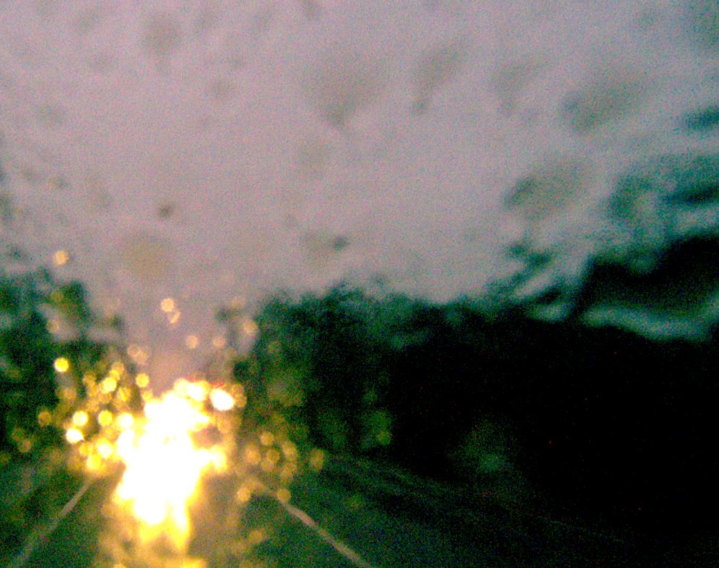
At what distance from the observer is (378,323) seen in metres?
64.4

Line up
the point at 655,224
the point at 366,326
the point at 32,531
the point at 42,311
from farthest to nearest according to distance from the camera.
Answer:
1. the point at 42,311
2. the point at 366,326
3. the point at 655,224
4. the point at 32,531

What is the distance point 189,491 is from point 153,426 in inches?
701

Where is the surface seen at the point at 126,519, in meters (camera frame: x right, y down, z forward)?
(-3.20, 3.30, 8.19)

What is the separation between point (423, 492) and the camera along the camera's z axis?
12666mm

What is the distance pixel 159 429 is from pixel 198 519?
20.5 metres

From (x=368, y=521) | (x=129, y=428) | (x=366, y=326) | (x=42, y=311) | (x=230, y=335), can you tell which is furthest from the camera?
(x=42, y=311)

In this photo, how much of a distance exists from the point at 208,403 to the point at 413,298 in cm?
2277

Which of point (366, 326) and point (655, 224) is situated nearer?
point (655, 224)

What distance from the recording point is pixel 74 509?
9066mm

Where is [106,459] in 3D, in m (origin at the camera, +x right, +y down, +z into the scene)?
(-7.72, 5.35, 18.24)

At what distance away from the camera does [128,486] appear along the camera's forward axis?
11816mm

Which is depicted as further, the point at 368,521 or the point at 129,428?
the point at 129,428

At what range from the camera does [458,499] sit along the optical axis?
12.5m

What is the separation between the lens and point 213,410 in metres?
58.3

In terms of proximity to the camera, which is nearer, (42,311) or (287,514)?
(287,514)

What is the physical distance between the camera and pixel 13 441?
27.4 meters

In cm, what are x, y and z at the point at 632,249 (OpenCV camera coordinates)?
(2106, -213, 6210)

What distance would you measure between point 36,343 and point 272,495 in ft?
216

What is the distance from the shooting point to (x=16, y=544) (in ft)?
22.3

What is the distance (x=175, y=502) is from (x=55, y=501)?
7.44 feet

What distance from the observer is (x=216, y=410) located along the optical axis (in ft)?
192

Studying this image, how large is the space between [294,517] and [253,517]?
596 millimetres
